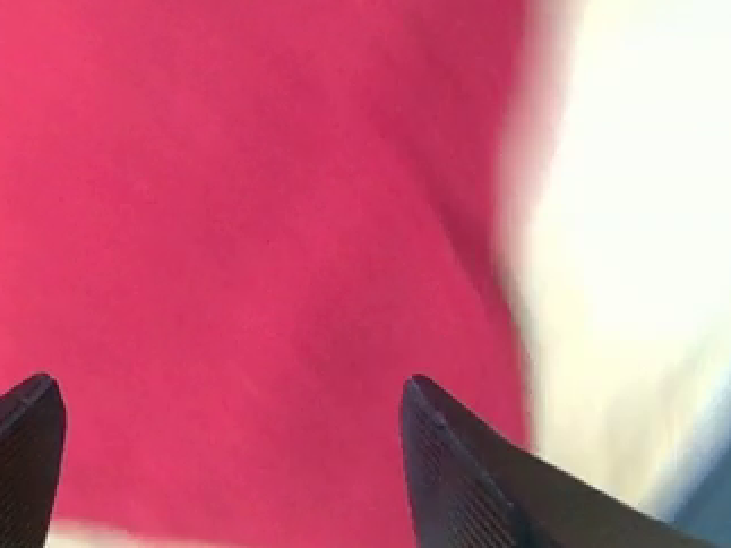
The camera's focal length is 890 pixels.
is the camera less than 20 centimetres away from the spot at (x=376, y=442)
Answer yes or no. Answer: no
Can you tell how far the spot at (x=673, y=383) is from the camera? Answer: about 28.1 centimetres
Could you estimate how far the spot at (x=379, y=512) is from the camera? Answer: about 32.2 centimetres
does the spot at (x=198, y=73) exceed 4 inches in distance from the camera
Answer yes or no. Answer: yes
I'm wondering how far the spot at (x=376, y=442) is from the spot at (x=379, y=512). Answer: about 3.1 centimetres
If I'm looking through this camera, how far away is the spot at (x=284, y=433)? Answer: about 31.3 centimetres
